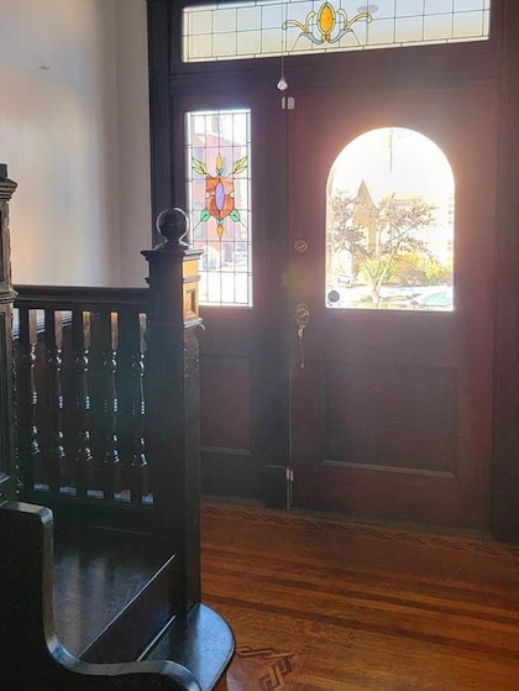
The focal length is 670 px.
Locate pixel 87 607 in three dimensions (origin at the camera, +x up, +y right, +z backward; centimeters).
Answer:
(-72, -48, -193)

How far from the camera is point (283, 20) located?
342 cm

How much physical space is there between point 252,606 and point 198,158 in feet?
7.55

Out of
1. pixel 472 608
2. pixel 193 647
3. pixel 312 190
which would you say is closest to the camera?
pixel 193 647

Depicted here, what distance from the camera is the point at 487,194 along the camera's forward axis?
324 centimetres

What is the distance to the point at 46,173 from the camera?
10.5ft

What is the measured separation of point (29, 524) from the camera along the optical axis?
1.54 m

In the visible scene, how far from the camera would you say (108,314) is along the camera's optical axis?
7.50ft

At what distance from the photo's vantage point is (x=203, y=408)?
12.8 ft

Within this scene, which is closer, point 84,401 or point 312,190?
point 84,401

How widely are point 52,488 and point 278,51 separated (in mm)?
2448

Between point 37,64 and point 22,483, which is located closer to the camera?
point 22,483

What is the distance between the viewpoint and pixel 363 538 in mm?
3485

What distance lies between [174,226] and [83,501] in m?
1.02

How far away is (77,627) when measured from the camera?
184cm

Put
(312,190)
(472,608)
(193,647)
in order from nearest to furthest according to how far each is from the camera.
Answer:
1. (193,647)
2. (472,608)
3. (312,190)

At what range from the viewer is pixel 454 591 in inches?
117

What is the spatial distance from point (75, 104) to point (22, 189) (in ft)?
2.17

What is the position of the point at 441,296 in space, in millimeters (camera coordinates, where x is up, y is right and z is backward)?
(256, 932, -3408)

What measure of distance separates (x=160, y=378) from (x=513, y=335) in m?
1.93

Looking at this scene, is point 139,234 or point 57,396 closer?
point 57,396

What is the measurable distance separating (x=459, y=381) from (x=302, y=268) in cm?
100

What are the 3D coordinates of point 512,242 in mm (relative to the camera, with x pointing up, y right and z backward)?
(504, 1237, -3238)
